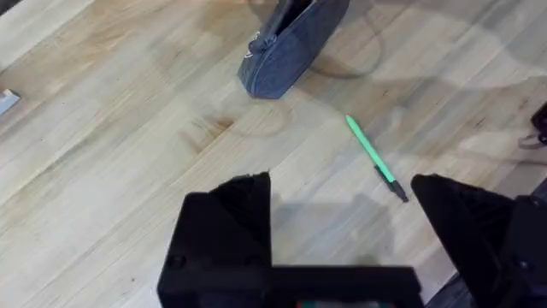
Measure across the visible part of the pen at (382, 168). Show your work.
Real size ≈ 14.4 cm
Opposite edges: (346, 116), (404, 201)
Apparent size = √((404 - 346)² + (201 - 116)²) = 103 px
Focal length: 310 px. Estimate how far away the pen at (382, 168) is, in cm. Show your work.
Distance = focal length · real size / apparent size = 310 · 14.4 / 103 = 43.3 cm
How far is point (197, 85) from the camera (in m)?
0.478
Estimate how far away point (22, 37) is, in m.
0.505
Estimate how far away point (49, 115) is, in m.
0.476
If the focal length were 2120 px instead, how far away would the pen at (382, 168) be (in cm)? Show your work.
Distance = focal length · real size / apparent size = 2120 · 14.4 / 103 = 296.4 cm
